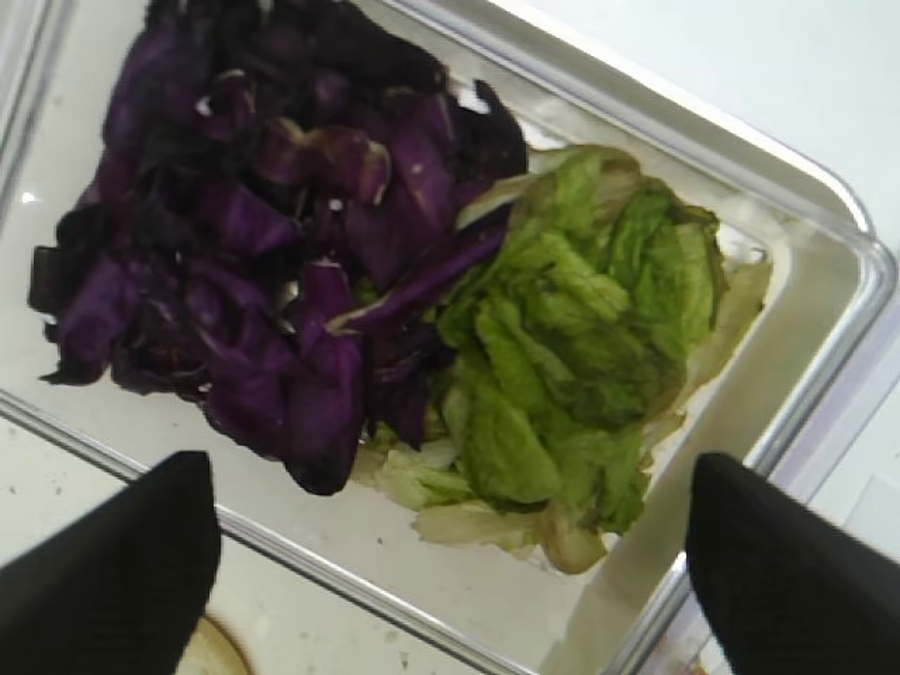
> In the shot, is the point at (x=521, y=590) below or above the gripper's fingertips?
Below.
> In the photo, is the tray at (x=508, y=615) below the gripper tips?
Yep.
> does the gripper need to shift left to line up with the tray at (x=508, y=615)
Nope.
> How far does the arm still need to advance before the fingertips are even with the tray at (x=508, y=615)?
Approx. 75 mm.
